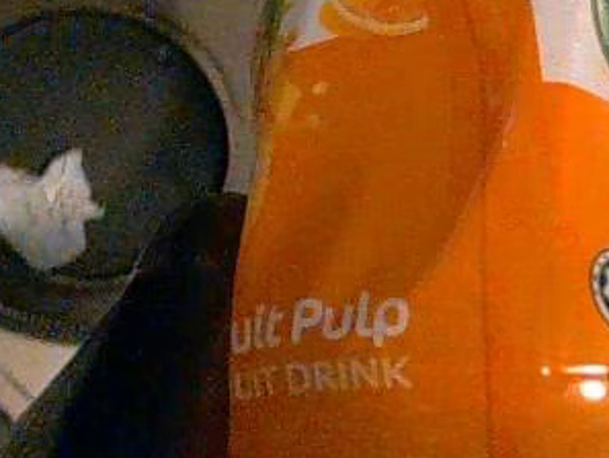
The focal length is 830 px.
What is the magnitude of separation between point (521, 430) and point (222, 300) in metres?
0.028

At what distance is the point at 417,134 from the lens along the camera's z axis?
70 millimetres

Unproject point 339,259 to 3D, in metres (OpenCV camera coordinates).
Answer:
(0.003, 0.002, 0.068)

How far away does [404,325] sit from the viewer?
0.208ft

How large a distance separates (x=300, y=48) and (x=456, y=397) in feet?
0.124

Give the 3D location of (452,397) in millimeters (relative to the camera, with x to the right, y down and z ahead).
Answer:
(11, 12, 61)

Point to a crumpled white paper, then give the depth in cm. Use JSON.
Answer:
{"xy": [35, 204], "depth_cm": 60.1}

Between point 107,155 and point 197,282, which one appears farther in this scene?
point 107,155

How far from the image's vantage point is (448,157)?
68 millimetres

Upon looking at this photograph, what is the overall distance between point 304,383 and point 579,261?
2.4cm

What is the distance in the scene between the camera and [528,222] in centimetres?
6.4

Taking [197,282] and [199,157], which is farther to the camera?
[199,157]

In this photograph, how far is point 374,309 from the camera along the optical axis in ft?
0.213

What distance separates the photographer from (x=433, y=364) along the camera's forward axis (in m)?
0.062

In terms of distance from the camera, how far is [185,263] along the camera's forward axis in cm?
7.5

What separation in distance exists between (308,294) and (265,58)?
3.1 centimetres

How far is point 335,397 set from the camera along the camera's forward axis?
0.212 feet

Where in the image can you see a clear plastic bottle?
(466, 107)
